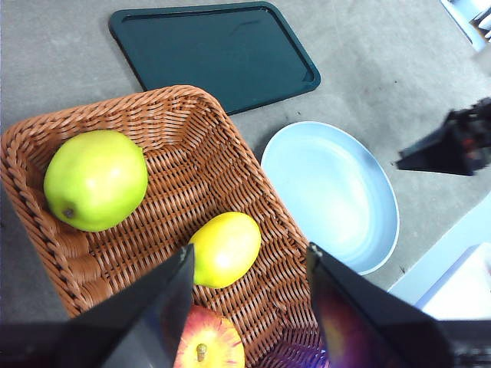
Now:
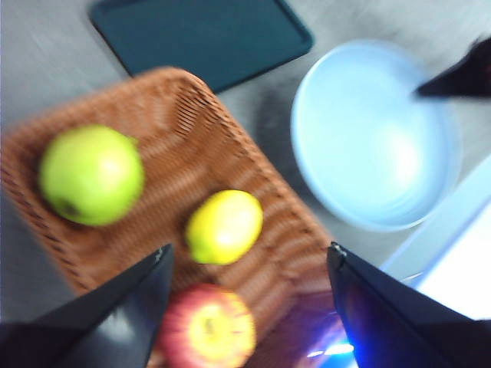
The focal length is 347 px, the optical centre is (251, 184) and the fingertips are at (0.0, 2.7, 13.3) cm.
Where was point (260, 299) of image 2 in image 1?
[249, 329]
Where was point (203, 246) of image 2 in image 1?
[201, 266]
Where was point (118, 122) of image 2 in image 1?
[128, 130]
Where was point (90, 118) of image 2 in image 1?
[102, 122]
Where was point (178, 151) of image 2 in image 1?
[182, 166]
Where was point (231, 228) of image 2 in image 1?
[232, 251]
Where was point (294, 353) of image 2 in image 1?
out of view
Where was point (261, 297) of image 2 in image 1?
[251, 327]
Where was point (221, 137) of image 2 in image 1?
[228, 158]
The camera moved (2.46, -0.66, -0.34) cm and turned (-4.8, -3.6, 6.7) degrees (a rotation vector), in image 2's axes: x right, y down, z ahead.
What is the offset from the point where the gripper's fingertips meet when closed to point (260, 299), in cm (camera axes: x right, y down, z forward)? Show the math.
Match in image 1: (249, 329)
Lens distortion: small
Corrected for the turn = (249, 329) rotated by (4.8, 3.6, -6.7) degrees = (285, 294)
Shift in x = 285 - 260 = 25 px
Pixels from centre = 285 - 251 = 34 px
Depth = (focal length × move right - pixels from centre × move ahead) / shift = (347 × 2.46 - 34 × (-0.34)) / 25 = (853.62 - (-11.56)) / 25 = 865.18 / 25 = 34.6 cm
Right of the camera = (x - centre x) × depth / focal length = (260 - 251) × 34.6 / 347 = 0.9 cm
Down from the camera = (y - centre y) × depth / focal length = (299 - 184) × 34.6 / 347 = 11.5 cm
From the fingertips = (right, down, depth) - fingertips = (0.9, 11.5, 34.6) - (0.0, 2.7, 13.3) = (0.9, 8.8, 21.3) cm
Would closing now pinch that exact spot? no
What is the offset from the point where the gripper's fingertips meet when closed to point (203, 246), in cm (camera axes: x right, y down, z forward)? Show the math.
Match in image 1: (201, 266)
Lens distortion: small
Corrected for the turn = (201, 266) rotated by (4.8, 3.6, -6.7) degrees = (232, 239)
Shift in x = 232 - 203 = 29 px
Pixels from centre = 232 - 251 = -19 px
Depth = (focal length × move right - pixels from centre × move ahead) / shift = (347 × 2.46 - (-19) × (-0.34)) / 29 = (853.62 - 6.46) / 29 = 847.16 / 29 = 29.2 cm
Right of the camera = (x - centre x) × depth / focal length = (203 - 251) × 29.2 / 347 = -4.0 cm
Down from the camera = (y - centre y) × depth / focal length = (246 - 184) × 29.2 / 347 = 5.2 cm
From the fingertips = (right, down, depth) - fingertips = (-4.0, 5.2, 29.2) - (0.0, 2.7, 13.3) = (-4.0, 2.5, 15.9) cm
Would closing now pinch that exact spot? no
